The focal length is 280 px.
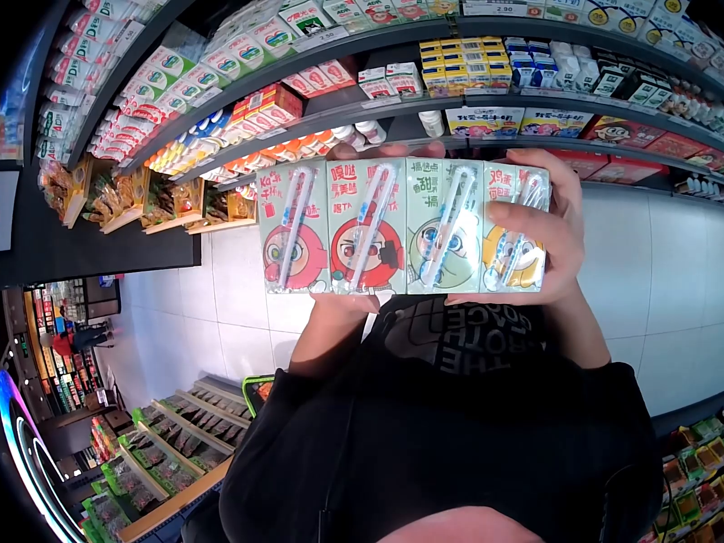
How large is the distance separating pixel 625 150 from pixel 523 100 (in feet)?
1.762

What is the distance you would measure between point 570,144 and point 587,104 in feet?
1.000

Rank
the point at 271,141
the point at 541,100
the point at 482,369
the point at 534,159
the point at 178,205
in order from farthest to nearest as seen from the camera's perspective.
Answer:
1. the point at 178,205
2. the point at 271,141
3. the point at 541,100
4. the point at 482,369
5. the point at 534,159

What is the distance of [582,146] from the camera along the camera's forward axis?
2.162 ft

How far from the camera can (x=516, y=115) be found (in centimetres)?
58.8

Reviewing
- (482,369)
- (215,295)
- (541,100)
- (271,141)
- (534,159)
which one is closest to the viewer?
(534,159)

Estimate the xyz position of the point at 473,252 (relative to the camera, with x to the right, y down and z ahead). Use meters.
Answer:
(0.071, -0.012, 0.168)

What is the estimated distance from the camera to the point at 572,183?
0.148 metres

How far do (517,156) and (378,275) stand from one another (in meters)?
0.126

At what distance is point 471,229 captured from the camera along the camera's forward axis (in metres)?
0.165

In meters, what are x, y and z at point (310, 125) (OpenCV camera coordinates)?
(-0.160, -0.423, 0.725)

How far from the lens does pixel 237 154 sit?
0.863m

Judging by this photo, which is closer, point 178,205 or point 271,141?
point 271,141

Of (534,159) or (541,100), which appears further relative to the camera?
(541,100)

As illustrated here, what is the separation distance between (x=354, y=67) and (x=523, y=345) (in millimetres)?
766

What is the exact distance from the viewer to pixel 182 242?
1.810 m

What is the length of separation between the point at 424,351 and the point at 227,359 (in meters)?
2.040

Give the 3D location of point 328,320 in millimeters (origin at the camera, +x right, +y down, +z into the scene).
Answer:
(-39, 56, 316)

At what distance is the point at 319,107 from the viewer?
2.195ft

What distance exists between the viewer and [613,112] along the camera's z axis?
41.4 cm

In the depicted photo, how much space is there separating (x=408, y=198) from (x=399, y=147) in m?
0.036

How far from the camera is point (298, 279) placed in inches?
7.23
